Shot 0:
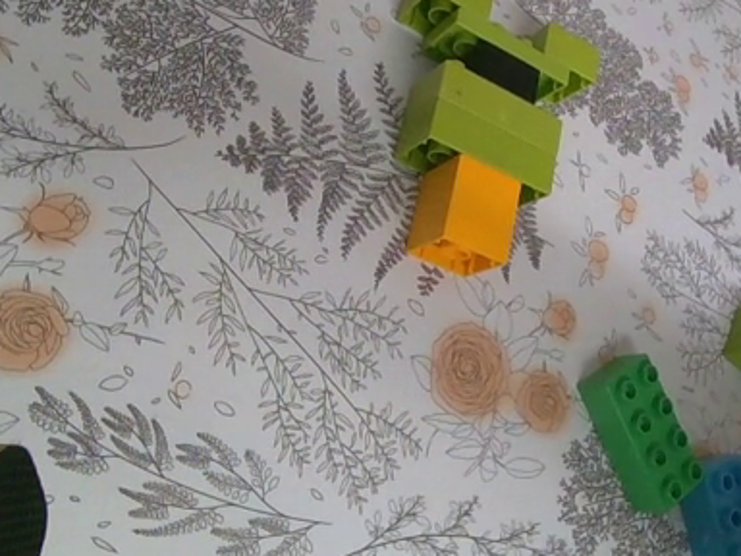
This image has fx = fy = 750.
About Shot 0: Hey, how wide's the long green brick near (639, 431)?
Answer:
roughly 3.6 centimeters
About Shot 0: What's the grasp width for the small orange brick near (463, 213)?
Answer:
roughly 4.2 centimeters
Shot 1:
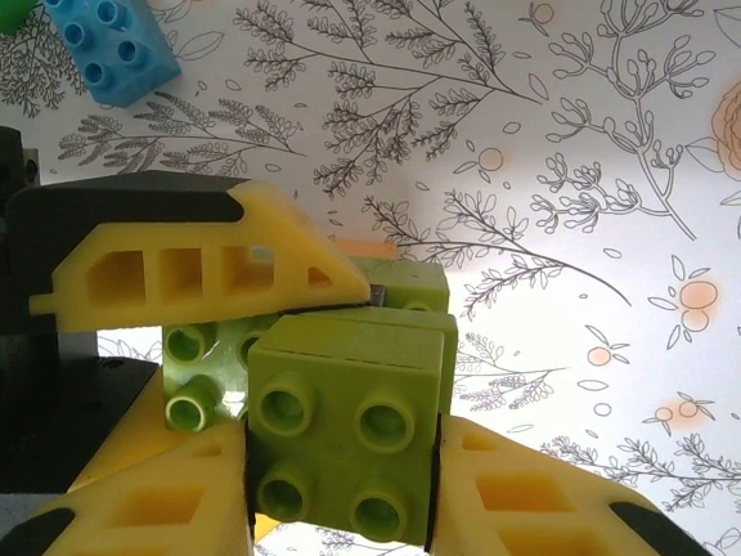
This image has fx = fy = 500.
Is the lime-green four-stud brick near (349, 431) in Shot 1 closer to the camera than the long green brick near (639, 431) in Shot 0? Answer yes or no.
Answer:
yes
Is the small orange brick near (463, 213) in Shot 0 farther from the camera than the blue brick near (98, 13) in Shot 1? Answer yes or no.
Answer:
yes
